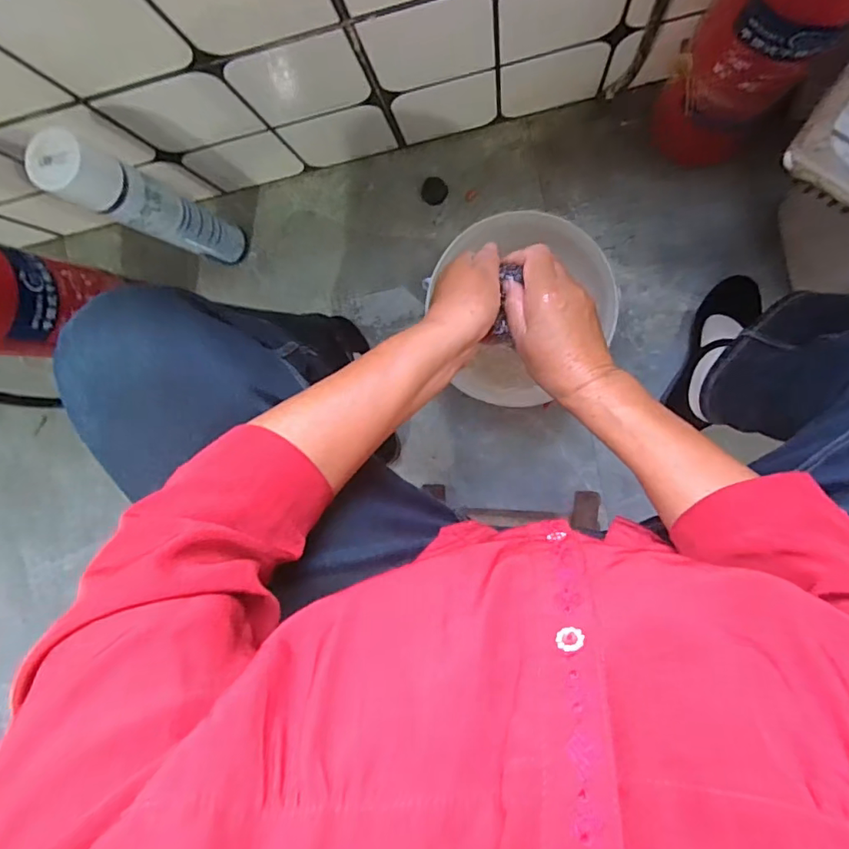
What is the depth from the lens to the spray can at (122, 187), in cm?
69.7
